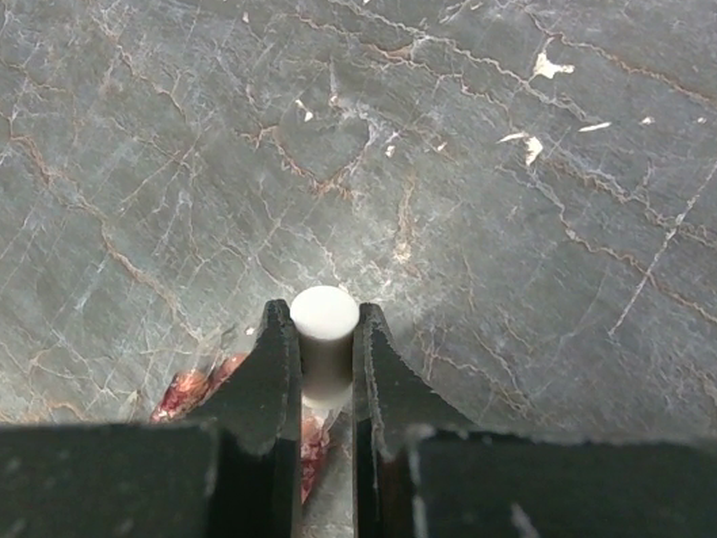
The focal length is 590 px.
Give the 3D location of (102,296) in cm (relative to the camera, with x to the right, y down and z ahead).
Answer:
(-9.3, 1.0, 20.9)

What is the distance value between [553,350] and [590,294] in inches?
0.70

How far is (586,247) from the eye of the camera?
0.160m

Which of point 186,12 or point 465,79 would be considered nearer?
point 465,79

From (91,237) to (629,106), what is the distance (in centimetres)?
18.4

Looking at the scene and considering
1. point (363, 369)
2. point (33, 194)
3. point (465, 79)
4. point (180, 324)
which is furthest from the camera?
point (33, 194)

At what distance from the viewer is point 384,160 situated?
18.2 cm

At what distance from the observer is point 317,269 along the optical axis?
0.184 metres

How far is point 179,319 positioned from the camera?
197mm

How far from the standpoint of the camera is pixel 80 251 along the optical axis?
21.4cm

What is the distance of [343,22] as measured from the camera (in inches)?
7.56

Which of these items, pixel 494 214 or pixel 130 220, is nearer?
pixel 494 214

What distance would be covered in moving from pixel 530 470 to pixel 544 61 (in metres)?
0.160

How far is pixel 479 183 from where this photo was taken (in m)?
0.172

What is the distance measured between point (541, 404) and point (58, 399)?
16.5 centimetres

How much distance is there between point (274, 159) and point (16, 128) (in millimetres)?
121

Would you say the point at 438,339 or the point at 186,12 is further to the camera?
the point at 186,12

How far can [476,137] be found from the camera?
0.173 meters

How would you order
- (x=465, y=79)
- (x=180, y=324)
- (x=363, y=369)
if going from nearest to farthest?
(x=363, y=369)
(x=465, y=79)
(x=180, y=324)

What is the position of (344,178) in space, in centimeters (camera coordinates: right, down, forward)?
(-0.4, -2.9, 18.5)

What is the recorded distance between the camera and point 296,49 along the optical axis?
19.6 cm

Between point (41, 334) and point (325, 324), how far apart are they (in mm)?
144

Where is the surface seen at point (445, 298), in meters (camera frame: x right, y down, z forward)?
(0.025, 0.008, 0.170)
